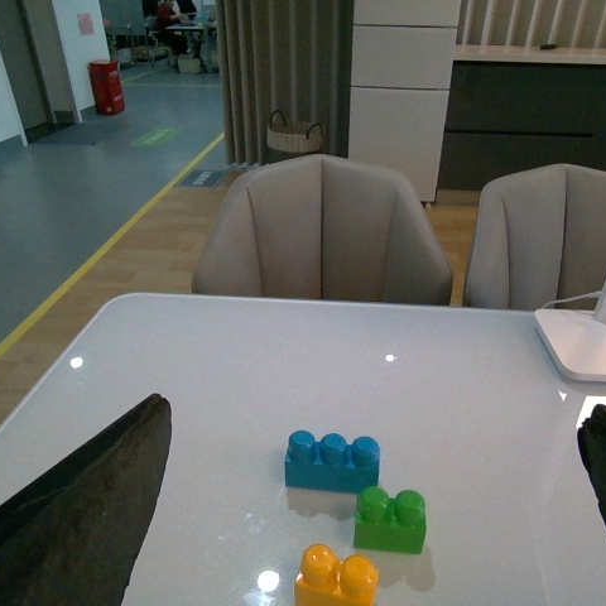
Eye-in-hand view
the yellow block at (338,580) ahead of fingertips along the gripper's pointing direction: 15.2 cm.
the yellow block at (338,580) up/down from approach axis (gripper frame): 30.3 cm down.
